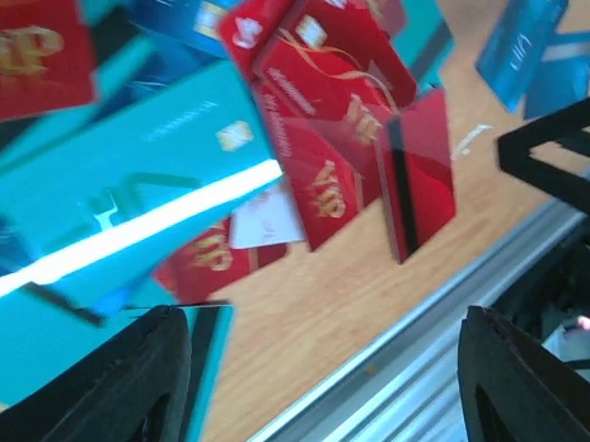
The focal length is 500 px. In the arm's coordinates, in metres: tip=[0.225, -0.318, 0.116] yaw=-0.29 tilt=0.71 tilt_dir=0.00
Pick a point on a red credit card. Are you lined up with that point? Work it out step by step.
Red credit card: at (3, 37)
Going straight down, the gripper lands at: (141, 197)
Gap right in the image ≈ -0.033 m
Gap up in the image ≈ 0.054 m
Image right, in the arm's axes = (cos(yaw), sin(yaw)) = (cos(-0.29), sin(-0.29)) = (0.958, -0.286)
Image up, in the arm's axes = (-sin(yaw), cos(yaw)) = (0.286, 0.958)
Move = gap right × image right + gap up × image up = -0.033 × (0.958, -0.286) + 0.054 × (0.286, 0.958) = (-0.016, 0.061) m
Goal = tip + move = (0.225, -0.318) + (-0.016, 0.061) = (0.209, -0.257) m
Length of the move = √((-0.016)² + 0.061²) = 0.063 m
Lined up (within 0.02 m)? 0.063 ≥ 0.02, so no
